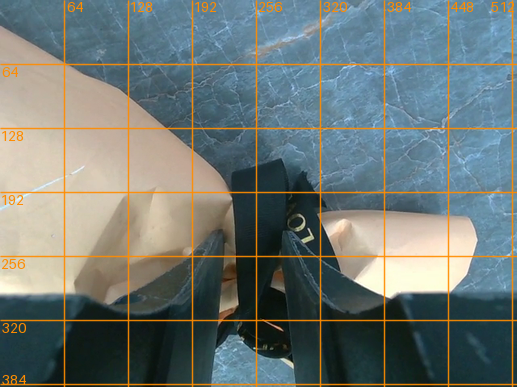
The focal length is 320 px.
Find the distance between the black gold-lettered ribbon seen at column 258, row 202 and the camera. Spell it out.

fifteen centimetres

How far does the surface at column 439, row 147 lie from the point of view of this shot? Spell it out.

twenty-one centimetres

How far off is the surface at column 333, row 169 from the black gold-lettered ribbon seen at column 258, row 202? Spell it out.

eight centimetres

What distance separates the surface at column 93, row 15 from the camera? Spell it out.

sixteen centimetres

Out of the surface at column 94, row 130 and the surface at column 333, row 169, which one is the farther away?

the surface at column 333, row 169

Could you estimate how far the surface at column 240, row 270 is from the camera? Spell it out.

fourteen centimetres

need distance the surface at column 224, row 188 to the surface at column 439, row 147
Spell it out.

sixteen centimetres

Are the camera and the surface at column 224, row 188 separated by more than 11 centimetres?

yes

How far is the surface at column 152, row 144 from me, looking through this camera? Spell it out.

thirteen centimetres

